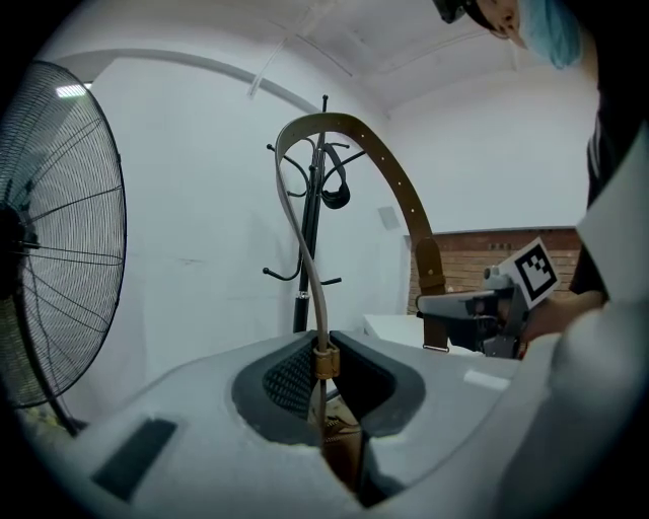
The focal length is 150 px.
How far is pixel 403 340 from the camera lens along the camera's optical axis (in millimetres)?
644

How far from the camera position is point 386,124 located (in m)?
1.414

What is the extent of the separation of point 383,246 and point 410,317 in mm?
641

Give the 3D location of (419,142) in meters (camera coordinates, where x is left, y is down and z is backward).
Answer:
(-0.940, -1.163, -1.170)

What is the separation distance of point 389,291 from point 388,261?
10.58 inches

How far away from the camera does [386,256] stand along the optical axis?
1325 millimetres

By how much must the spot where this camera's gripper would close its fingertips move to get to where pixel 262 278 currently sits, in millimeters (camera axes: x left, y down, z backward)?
(306, 40, -580)

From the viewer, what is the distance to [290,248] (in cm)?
77.8

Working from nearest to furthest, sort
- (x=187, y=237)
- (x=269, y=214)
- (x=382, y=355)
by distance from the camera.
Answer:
(x=382, y=355)
(x=187, y=237)
(x=269, y=214)

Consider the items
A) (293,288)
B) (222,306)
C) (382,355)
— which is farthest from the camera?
(293,288)

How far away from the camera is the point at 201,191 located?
0.507 metres

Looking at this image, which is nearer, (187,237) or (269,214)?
(187,237)

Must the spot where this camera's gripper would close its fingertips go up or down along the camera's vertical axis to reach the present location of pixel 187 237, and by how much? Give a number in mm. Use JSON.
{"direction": "up", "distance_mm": 136}

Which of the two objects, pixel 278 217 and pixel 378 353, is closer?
pixel 378 353

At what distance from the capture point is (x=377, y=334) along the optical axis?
2.373 ft

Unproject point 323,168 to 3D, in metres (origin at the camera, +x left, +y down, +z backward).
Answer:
(0.004, -0.345, -0.538)

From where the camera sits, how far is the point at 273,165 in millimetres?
700

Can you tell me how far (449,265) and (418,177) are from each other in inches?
32.74

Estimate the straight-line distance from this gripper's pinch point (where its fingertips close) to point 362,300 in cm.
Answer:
110.9

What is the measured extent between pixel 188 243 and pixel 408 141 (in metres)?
1.987

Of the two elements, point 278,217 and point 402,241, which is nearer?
point 278,217

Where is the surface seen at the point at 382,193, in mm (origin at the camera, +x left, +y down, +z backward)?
(-540, -615, -1324)

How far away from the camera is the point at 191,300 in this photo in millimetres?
496

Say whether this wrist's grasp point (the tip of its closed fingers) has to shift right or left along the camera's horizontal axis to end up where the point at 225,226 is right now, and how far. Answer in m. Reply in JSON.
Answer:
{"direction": "left", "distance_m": 0.435}

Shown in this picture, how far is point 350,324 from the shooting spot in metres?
1.066

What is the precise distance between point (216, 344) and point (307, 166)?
1.040m

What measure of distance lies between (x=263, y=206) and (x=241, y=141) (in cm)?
35.6
